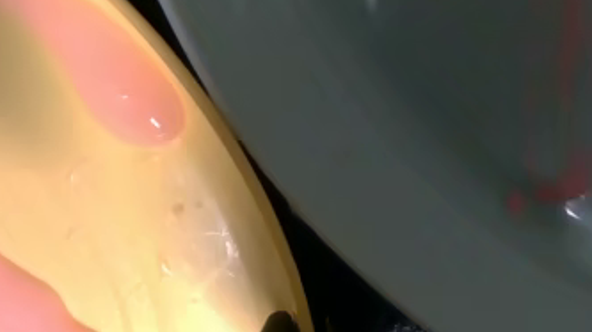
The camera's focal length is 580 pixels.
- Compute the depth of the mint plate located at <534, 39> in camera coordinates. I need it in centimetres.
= 7.8
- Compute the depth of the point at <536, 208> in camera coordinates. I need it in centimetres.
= 8.5
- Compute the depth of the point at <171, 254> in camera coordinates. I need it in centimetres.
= 10.1
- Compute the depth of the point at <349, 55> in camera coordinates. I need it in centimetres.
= 8.3
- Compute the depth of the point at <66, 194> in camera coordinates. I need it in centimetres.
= 10.2
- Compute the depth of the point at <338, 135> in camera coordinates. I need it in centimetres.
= 8.4
